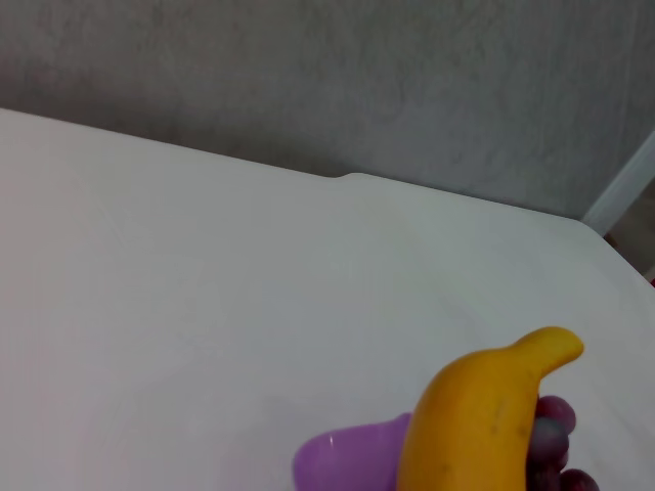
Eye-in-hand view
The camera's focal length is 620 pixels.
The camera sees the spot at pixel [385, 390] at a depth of 14.6 inches.
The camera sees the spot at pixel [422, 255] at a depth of 20.8 inches.
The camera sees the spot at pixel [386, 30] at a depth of 22.0 inches.
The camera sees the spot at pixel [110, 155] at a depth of 17.3 inches.
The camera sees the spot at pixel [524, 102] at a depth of 25.8 inches.
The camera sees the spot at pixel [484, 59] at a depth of 24.2 inches.
